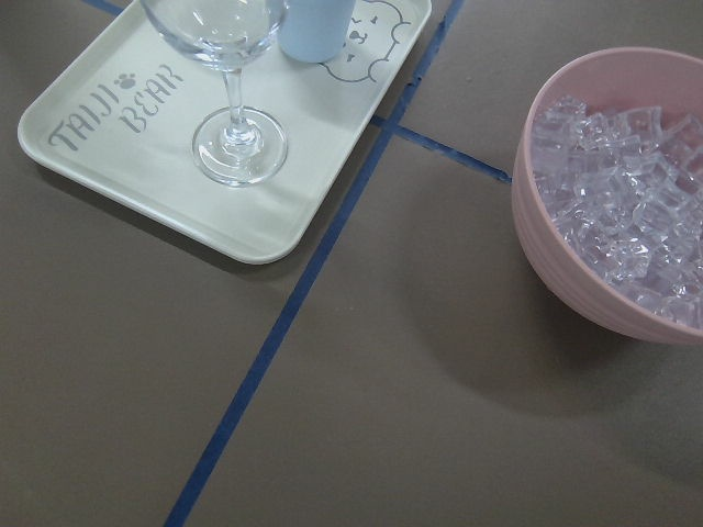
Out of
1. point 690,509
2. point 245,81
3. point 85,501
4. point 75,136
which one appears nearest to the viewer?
point 85,501

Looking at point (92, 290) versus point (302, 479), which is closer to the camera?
point (302, 479)

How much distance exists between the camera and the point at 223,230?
35.7 cm

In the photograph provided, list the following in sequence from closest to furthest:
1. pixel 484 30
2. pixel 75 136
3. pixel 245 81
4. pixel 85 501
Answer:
pixel 85 501
pixel 75 136
pixel 245 81
pixel 484 30

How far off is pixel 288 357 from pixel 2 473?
171 millimetres

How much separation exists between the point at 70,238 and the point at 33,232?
25mm

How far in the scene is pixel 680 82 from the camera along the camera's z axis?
346mm

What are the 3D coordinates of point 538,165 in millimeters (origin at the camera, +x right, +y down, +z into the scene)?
(118, -64, 324)

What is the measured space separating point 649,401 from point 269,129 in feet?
1.086

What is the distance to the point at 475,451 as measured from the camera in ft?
1.037

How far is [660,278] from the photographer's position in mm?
313

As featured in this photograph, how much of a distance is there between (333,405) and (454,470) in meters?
0.083

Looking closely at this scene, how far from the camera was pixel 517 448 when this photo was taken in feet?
1.049

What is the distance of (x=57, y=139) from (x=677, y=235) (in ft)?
1.415

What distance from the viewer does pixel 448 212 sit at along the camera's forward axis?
38.2 centimetres

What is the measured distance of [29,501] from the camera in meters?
0.281

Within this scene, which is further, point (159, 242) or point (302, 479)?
point (159, 242)

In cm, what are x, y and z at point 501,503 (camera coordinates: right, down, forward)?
(8.9, 14.2, 30.6)

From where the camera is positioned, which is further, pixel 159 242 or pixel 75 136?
pixel 75 136

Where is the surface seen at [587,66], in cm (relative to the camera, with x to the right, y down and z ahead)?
(15.2, -12.9, 33.0)

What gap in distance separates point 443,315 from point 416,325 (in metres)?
0.020

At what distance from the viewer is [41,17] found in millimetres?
416

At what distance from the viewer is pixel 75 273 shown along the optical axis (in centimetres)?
33.5
